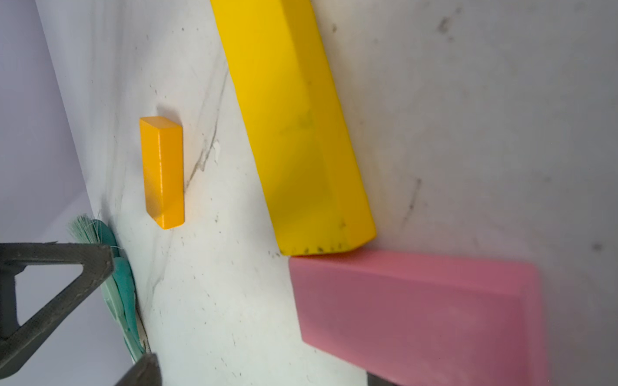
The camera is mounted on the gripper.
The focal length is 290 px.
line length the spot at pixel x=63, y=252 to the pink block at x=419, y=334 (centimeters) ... 18
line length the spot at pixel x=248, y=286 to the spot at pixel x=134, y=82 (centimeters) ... 16
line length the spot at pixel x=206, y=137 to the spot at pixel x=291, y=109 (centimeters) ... 8
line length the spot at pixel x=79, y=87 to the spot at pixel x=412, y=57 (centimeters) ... 41
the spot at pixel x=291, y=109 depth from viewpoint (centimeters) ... 9
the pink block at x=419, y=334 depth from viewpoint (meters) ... 0.07
